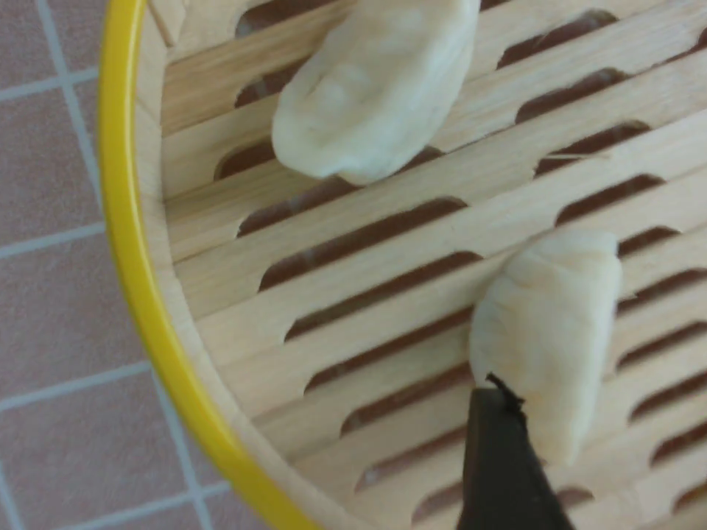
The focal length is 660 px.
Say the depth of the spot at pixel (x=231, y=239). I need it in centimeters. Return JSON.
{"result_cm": 16.1}
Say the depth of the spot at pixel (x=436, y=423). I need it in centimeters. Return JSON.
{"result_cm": 17.0}
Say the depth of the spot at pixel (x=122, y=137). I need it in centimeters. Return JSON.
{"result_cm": 12.5}
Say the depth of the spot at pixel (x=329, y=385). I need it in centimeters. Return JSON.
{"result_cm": 16.5}
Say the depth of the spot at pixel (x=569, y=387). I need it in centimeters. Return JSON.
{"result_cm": 15.5}
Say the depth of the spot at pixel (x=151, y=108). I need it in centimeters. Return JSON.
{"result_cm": 15.0}
